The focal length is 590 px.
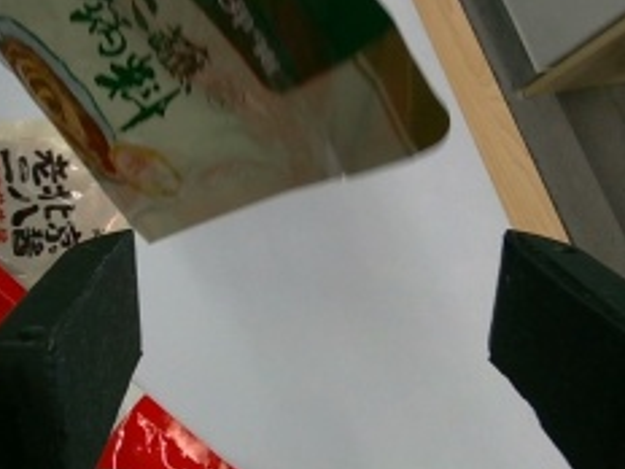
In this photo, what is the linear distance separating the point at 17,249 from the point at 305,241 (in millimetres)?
172

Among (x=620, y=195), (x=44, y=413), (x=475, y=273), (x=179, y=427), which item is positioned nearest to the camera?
(x=44, y=413)

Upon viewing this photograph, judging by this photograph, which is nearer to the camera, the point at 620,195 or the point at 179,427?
the point at 179,427

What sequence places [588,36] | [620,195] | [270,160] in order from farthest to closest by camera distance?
[620,195]
[588,36]
[270,160]

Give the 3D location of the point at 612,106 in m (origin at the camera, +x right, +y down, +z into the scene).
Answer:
(0.880, -0.377, 1.784)

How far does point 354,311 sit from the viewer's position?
377 mm

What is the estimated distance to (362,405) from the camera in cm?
35.8

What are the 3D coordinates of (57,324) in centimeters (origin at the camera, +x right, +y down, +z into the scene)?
(-3.0, 1.1, 6.7)

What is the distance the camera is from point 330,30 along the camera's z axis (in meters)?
0.127

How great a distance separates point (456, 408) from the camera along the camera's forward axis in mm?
392

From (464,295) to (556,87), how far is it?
1.383 meters

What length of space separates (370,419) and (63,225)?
0.211m

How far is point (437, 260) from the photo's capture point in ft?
1.397

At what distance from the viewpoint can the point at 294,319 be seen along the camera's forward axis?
0.355 metres

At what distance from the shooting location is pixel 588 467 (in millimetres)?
81

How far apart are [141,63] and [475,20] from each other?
162.2 cm

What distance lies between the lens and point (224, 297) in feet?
1.106

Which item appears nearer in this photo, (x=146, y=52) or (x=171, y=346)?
(x=146, y=52)

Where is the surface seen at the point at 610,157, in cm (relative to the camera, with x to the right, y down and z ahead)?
(82.4, -21.4, 168.7)

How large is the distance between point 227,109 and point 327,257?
229mm

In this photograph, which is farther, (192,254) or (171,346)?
(192,254)

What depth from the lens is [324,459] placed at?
0.335m

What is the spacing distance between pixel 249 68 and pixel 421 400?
0.289m
